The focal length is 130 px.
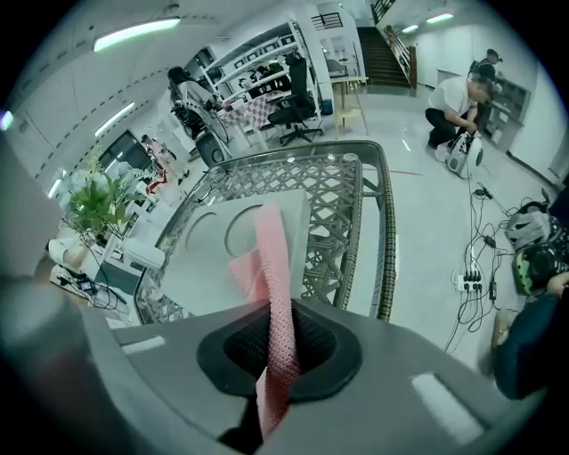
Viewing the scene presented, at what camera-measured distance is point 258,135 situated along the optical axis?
155.0 centimetres

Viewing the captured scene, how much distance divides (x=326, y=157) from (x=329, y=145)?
0.145 ft

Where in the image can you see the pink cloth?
(270,249)

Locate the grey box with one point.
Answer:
(209, 264)

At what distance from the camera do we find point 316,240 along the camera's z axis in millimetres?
197

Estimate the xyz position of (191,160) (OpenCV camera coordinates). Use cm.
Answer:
(-342.9, -247.6, 410.9)

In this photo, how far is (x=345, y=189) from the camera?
0.751 feet

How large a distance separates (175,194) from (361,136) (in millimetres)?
3703

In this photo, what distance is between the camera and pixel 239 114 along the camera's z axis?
132.0 centimetres

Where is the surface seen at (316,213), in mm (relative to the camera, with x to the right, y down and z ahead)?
(54, -24, 223)

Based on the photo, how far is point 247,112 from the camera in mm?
1281

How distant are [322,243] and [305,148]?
279mm

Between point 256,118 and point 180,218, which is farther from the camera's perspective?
point 256,118

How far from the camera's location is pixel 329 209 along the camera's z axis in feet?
0.717

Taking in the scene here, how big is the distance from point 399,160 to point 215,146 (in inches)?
77.41

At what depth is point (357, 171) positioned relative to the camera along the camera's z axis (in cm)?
23.8

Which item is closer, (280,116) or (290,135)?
(280,116)

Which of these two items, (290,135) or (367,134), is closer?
(367,134)

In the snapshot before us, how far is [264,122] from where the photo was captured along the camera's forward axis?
1.567 metres
